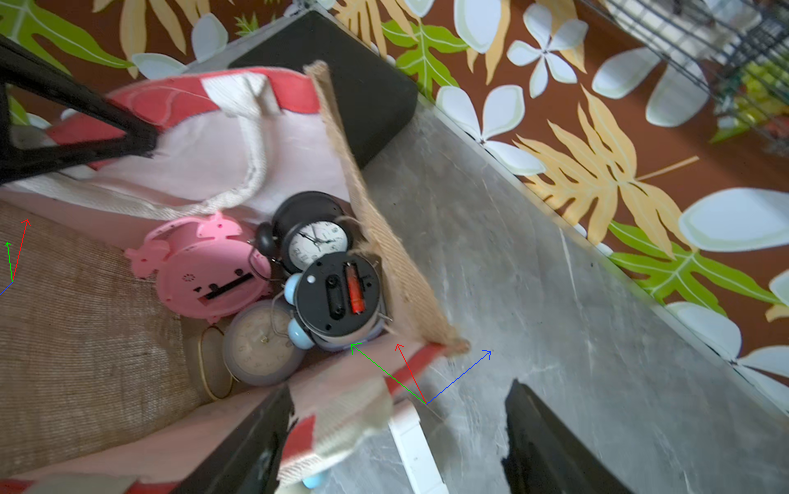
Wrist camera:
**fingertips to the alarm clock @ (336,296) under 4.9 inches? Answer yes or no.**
No

